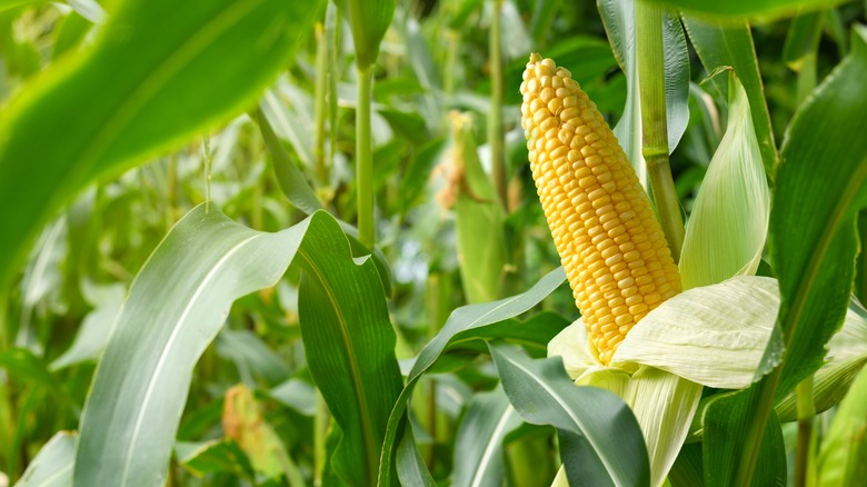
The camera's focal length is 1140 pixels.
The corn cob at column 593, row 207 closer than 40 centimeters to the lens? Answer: nope
